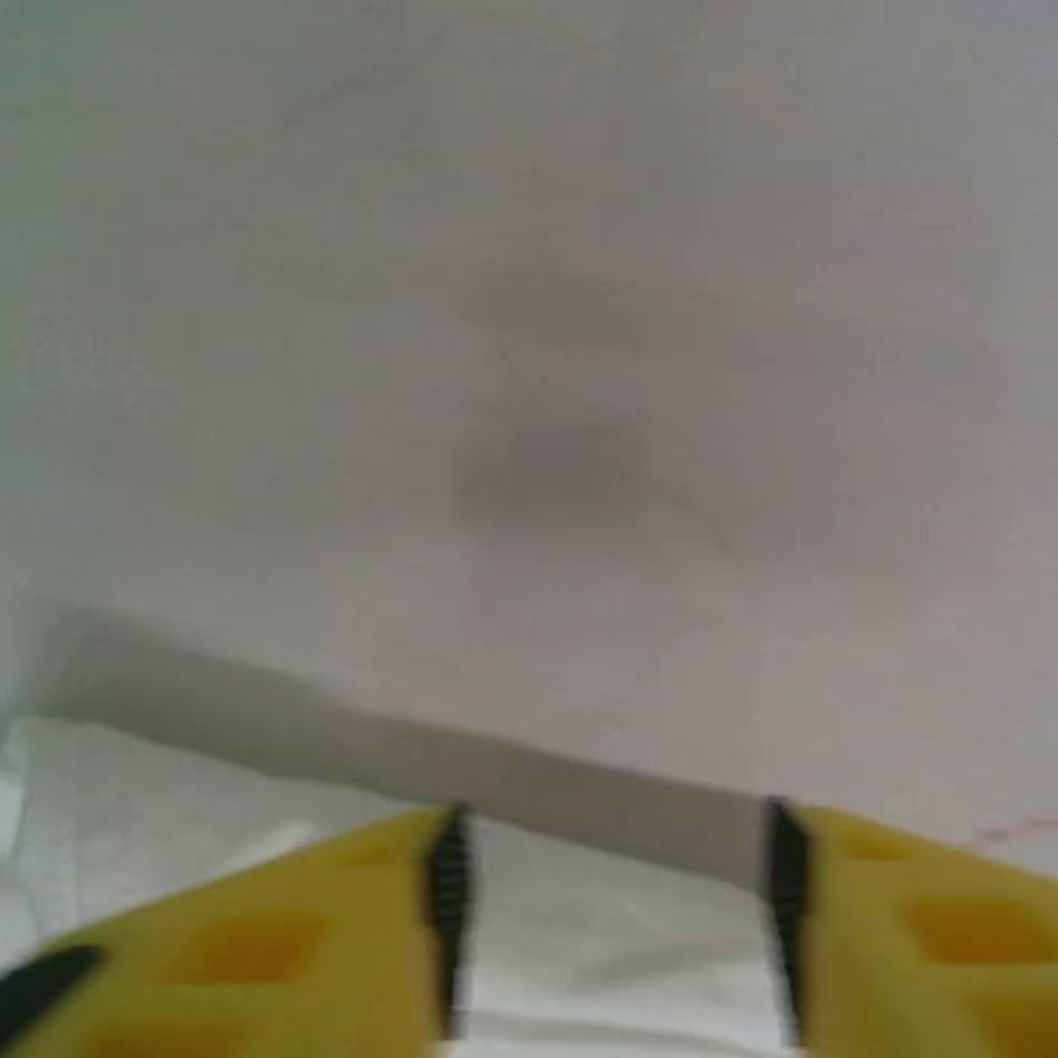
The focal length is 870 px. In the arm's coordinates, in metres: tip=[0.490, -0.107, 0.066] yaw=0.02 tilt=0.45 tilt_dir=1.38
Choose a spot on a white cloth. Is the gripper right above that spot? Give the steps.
White cloth: pixel (605, 953)
Spot straight below the gripper: (590, 752)
Offset right in the image ~ 0.002 m
Offset up in the image ~ -0.033 m
Image right, in the arm's axes = (cos(yaw), sin(yaw)) = (cos(0.02), sin(0.02)) = (1.000, 0.020)
Image up, in the arm's axes = (-sin(yaw), cos(yaw)) = (-0.020, 1.000)
Move = offset right * image right + offset up * image up = 0.002 * (1.000, 0.020) + (-0.033) * (-0.020, 1.000) = (0.003, -0.033) m
New position = tip + move = (0.490, -0.107) + (0.003, -0.033) = (0.493, -0.140) m
Distance to move = sqrt(0.003**2 + (-0.033)**2) = 0.033 m
Lined up (within 0.02 m)? 0.033 >= 0.02, so no
